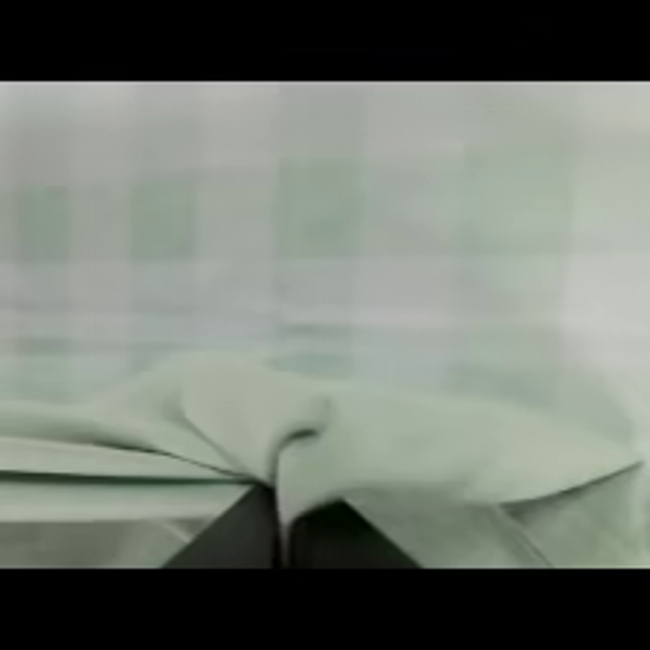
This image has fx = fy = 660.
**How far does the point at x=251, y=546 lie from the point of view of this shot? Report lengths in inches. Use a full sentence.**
The z-distance from the camera to the point at x=251, y=546 is 5.5 in.

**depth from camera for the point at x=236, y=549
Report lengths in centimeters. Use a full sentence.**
The estimated depth of the point at x=236, y=549 from the camera is 13.7 cm.

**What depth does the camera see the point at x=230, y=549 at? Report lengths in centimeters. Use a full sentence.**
The estimated depth of the point at x=230, y=549 from the camera is 13.7 cm.

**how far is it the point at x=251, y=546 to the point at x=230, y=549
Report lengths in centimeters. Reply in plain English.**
Straight-line distance, the point at x=251, y=546 to the point at x=230, y=549: 0.5 cm.

